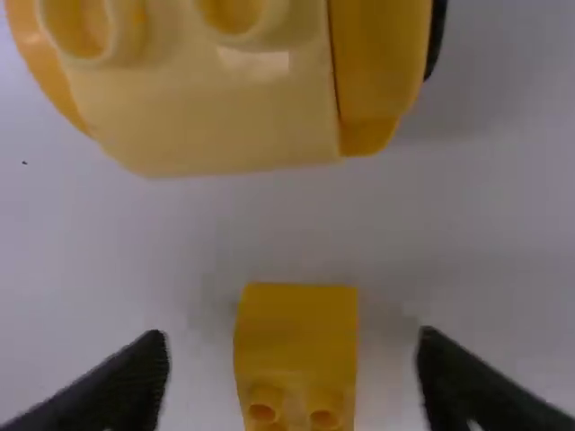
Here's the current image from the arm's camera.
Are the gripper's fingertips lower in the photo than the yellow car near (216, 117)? Yep
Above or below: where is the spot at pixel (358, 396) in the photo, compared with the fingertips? Below
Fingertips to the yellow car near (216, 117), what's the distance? Around 7.1 cm
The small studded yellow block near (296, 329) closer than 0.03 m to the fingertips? Yep
